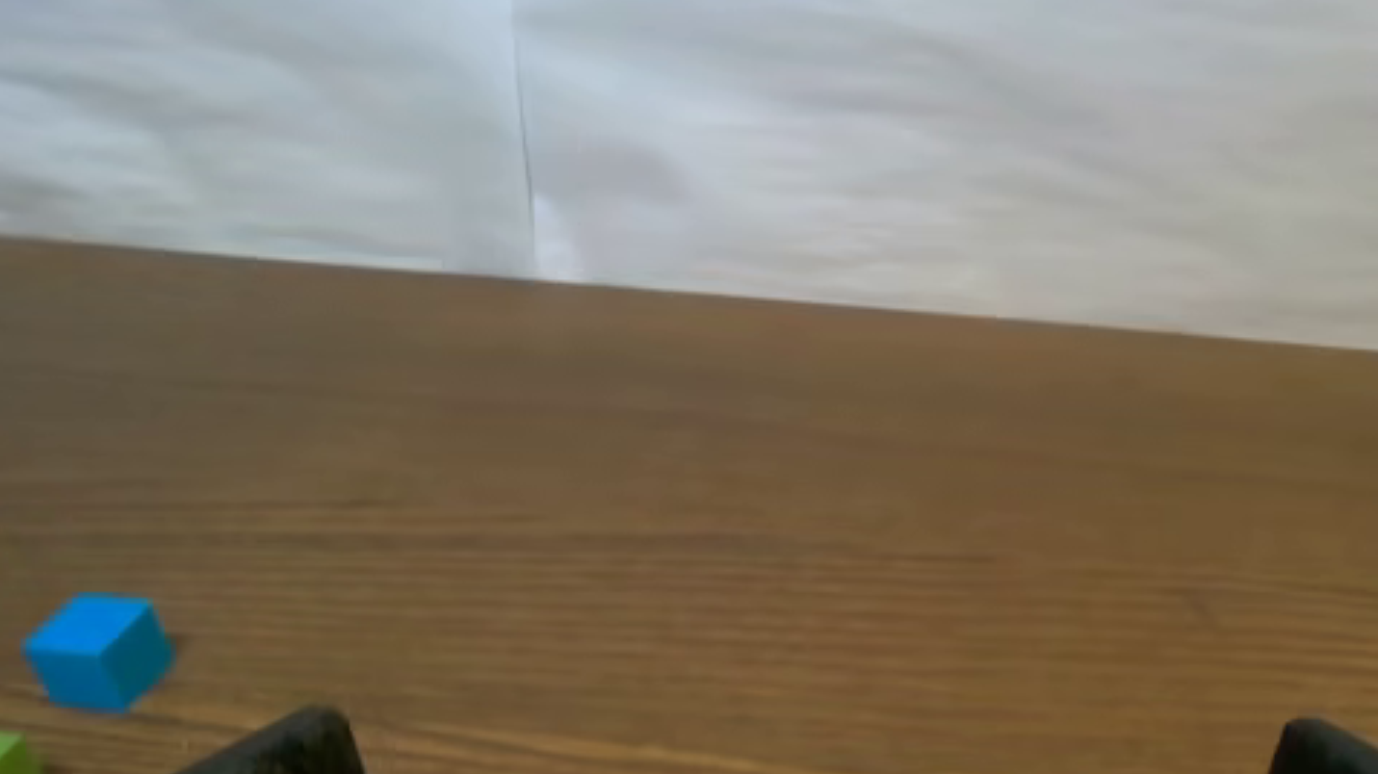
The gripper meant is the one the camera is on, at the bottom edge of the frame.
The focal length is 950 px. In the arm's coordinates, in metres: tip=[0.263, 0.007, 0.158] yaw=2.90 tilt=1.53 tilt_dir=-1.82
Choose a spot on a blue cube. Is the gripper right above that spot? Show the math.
Blue cube: pixel (99, 654)
Where the gripper would land: below the image
Gap right in the image ≈ -0.225 m
Gap up in the image ≈ 0.158 m
Image right, in the arm's axes = (cos(yaw), sin(yaw)) = (cos(2.90), sin(2.90)) = (-0.971, 0.239)
Image up, in the arm's axes = (-sin(yaw), cos(yaw)) = (-0.239, -0.971)
Move = gap right * image right + gap up * image up = -0.225 * (-0.971, 0.239) + 0.158 * (-0.239, -0.971) = (0.181, -0.207) m
Target = tip + move = (0.263, 0.007) + (0.181, -0.207) = (0.444, -0.200) m
Distance to move = sqrt(0.181^2 + (-0.207)^2) = 0.275 m
Lined up (within 0.02 m)? 0.275 >= 0.02, so no
